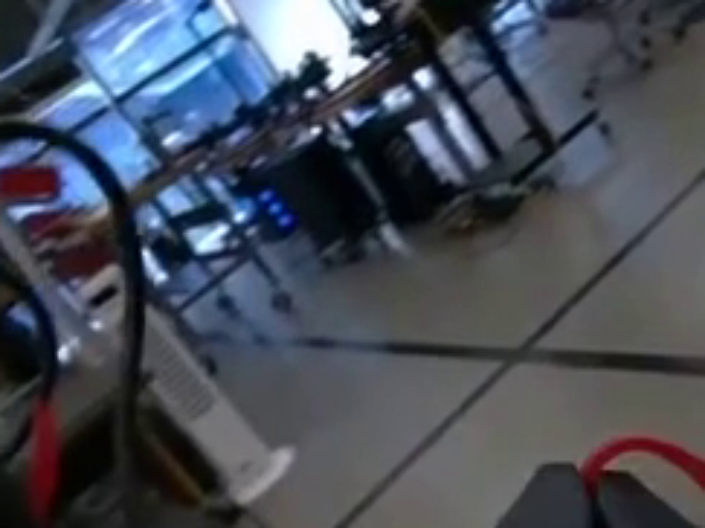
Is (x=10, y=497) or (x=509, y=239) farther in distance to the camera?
(x=509, y=239)

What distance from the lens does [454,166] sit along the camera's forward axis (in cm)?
486.8

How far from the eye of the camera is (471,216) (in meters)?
4.562

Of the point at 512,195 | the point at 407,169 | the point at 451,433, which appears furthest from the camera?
the point at 407,169

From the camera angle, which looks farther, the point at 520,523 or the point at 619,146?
the point at 619,146

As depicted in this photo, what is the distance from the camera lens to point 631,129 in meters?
4.273

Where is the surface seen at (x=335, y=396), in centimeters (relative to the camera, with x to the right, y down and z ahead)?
(-5.7, 51.6, 367.9)

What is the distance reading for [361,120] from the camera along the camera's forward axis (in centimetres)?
487.6

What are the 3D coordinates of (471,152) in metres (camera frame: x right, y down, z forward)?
(0.618, -0.560, 4.824)

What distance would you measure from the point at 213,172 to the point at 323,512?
258.5 centimetres

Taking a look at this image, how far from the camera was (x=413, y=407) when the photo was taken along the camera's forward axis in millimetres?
3129

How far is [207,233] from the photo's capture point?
517.4 centimetres

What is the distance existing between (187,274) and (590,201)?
2332mm

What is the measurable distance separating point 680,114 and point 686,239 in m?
1.264

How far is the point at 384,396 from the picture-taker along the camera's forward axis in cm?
334.7

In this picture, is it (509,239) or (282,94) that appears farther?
(282,94)

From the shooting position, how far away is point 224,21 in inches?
202.87

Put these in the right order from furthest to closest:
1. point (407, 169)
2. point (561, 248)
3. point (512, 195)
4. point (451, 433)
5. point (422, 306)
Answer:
point (407, 169)
point (512, 195)
point (422, 306)
point (561, 248)
point (451, 433)

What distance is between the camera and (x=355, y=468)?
3.008 m

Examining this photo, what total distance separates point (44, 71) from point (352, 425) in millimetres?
2911

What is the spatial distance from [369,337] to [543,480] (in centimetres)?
397.8

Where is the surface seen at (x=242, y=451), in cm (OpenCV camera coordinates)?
(-38.9, 68.4, 346.9)

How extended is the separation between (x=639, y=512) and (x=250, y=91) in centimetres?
524.4
